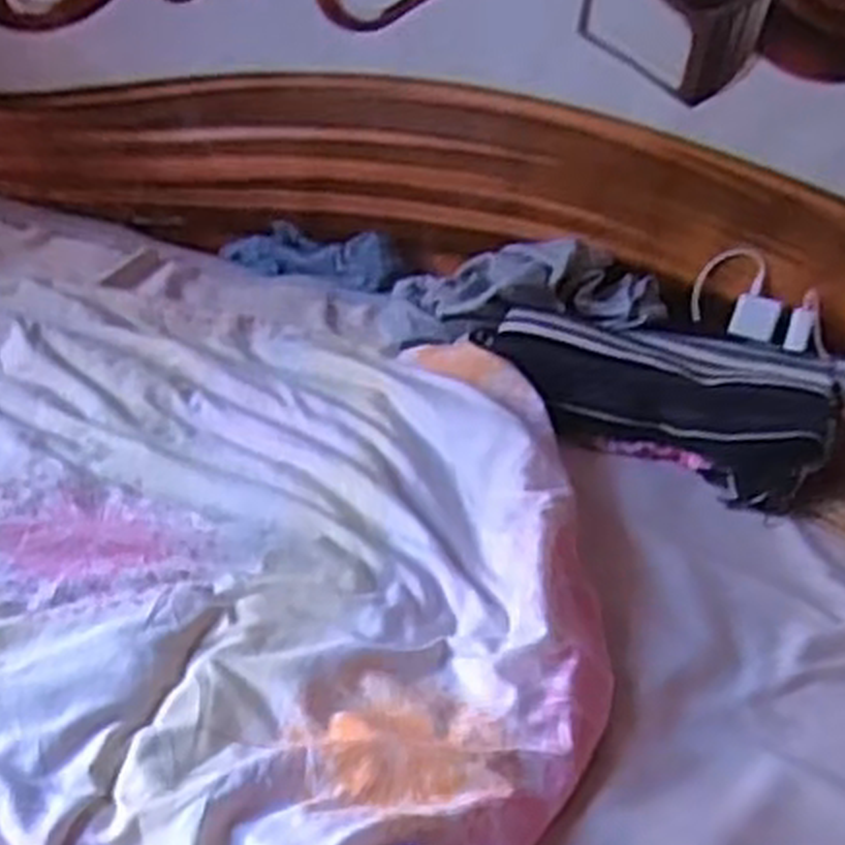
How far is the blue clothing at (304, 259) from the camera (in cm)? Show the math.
Opposite edges: (228, 243), (408, 273)
Real size ≈ 23.4 cm
Apparent size = sqrt((408 - 228)^2 + (273 - 243)^2) = 182 px
Focal length ≈ 1100 px
Distance = focal length * real size / apparent size = 1100 * 23.4 / 182 = 141.4 cm
